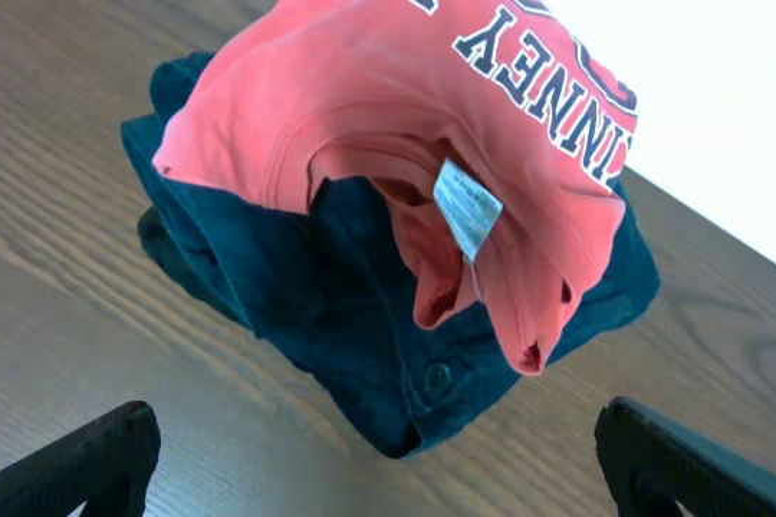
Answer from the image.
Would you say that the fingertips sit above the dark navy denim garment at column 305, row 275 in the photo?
No.
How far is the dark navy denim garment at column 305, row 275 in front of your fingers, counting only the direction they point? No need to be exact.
Approx. 14 centimetres.
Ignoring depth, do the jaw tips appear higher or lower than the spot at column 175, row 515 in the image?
The jaw tips are higher in the image.
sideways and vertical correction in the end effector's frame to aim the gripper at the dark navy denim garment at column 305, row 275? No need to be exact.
It's 4 centimetres to the left and 4 centimetres down in the gripper's frame.
